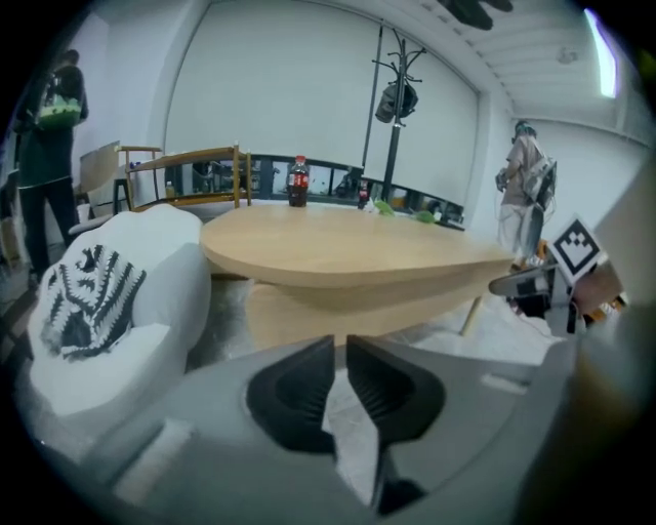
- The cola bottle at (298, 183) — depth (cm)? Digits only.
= 42.5
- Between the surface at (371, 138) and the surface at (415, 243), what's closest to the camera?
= surface at (415, 243)
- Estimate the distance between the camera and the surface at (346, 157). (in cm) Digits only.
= 117.1
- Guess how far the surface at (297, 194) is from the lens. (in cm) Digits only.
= 44.6
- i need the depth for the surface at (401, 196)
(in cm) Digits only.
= 166.7
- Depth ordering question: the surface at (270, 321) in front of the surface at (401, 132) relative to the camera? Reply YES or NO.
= YES
